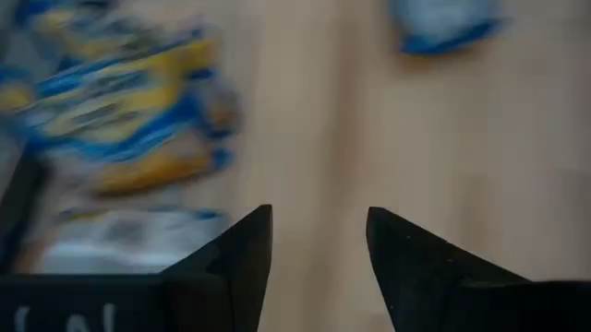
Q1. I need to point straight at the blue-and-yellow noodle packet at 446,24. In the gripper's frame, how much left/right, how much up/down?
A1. 13.8 centimeters to the right and 9.1 centimeters up

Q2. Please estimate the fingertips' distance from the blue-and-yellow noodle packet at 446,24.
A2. 28.6 centimeters

